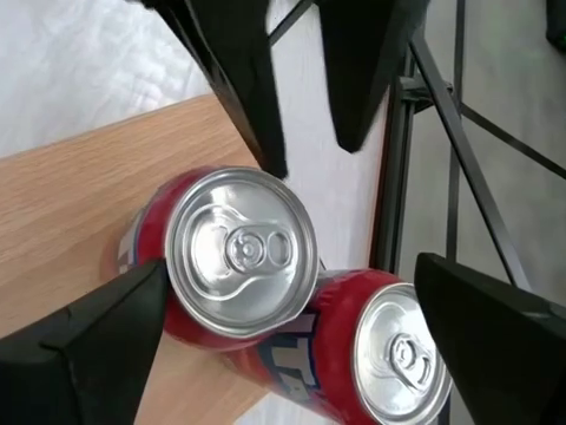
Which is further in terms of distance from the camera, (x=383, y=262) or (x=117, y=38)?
(x=383, y=262)

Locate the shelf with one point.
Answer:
(10,224)

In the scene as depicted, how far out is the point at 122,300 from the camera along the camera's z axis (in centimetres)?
7.2

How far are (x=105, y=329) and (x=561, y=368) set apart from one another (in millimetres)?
78

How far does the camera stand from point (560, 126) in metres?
2.503

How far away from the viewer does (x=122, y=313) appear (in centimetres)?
7.0

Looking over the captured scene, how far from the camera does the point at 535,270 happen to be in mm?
2052

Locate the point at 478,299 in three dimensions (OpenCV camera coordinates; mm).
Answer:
(43, 19, 88)

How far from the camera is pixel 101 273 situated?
206 mm

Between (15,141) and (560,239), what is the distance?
2.661 metres

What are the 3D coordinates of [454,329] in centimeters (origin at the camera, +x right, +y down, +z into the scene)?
(4.1, 2.8, 9.5)

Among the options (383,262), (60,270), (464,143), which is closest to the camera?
(464,143)

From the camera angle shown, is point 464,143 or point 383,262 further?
point 383,262

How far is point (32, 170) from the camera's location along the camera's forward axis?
7.63 inches

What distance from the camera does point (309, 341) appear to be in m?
0.154

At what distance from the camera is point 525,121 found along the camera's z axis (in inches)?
89.98

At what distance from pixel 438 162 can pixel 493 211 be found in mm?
1743

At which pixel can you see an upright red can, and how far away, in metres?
[238, 255], 0.125 metres
